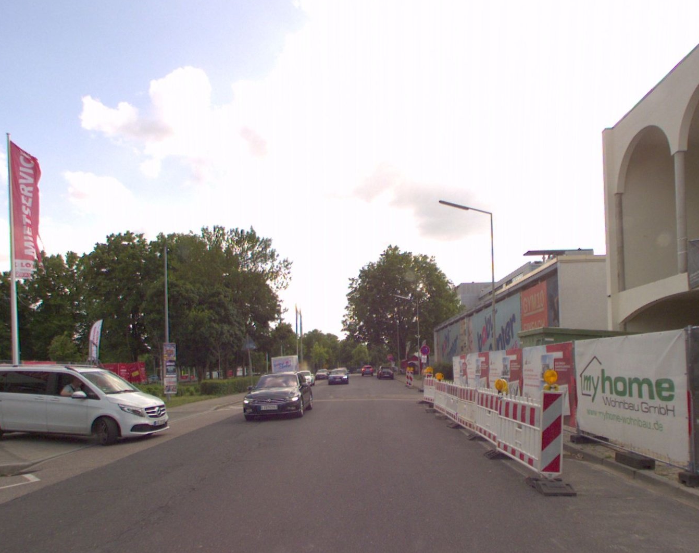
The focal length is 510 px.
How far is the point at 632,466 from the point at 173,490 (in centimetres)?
666

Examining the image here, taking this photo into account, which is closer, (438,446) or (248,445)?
(438,446)

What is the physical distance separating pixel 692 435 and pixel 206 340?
47076mm

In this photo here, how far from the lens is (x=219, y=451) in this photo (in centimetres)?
948

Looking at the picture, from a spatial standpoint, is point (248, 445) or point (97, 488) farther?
point (248, 445)

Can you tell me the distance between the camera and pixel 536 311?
108ft

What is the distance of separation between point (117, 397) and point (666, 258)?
73.7 ft

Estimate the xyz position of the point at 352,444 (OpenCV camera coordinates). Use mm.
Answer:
(52, 3304, 9695)

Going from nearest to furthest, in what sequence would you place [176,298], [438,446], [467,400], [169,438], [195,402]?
[438,446] → [467,400] → [169,438] → [195,402] → [176,298]

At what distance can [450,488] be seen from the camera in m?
6.07

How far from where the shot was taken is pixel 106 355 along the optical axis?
3060 inches

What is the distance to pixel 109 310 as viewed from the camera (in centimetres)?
6869

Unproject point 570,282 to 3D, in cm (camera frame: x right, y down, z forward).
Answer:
(1224, 40, 2805)

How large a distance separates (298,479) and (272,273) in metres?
57.0

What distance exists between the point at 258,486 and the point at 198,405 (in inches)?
726

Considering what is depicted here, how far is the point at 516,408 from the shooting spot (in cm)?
755

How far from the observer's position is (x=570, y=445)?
30.5 ft

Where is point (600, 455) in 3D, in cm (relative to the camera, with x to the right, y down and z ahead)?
(426, 298, 810)

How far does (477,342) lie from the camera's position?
161ft

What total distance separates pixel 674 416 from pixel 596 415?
2392 millimetres

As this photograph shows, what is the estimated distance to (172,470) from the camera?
304 inches

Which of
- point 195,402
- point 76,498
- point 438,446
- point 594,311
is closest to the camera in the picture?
point 76,498

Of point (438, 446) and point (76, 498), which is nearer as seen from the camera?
point (76, 498)
